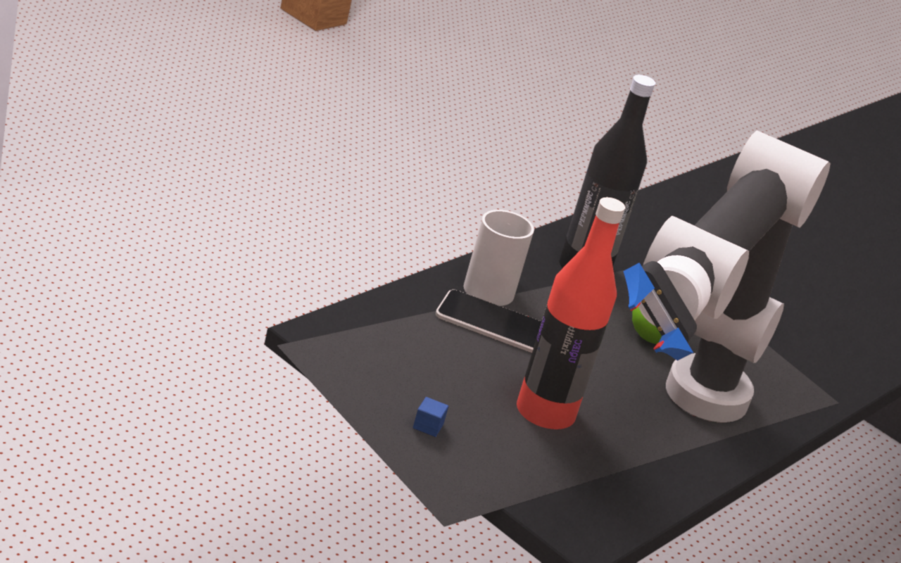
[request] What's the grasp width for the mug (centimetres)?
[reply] ~7 centimetres
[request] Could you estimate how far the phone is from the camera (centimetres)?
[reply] ~228 centimetres
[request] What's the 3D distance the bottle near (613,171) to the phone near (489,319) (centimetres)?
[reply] ~27 centimetres
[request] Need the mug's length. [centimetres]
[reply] ~12 centimetres
